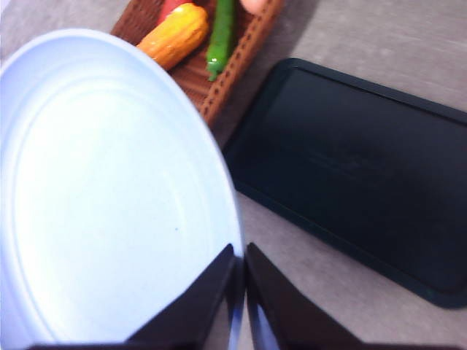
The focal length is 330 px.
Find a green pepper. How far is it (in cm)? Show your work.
Location: (221, 43)
Endpoints: (210, 38), (233, 42)
Apparent size = √((233 − 210)² + (42 − 38)²) = 23 px
Real size ≈ 2.8 cm
Depth = focal length × real size / apparent size = 330 × 2.8 / 23 = 40.2 cm
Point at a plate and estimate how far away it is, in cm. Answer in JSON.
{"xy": [119, 205], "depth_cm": 16.6}
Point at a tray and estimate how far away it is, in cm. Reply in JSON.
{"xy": [132, 22], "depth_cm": 42.0}
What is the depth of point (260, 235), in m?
0.332
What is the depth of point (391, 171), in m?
0.302
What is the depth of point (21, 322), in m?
0.186
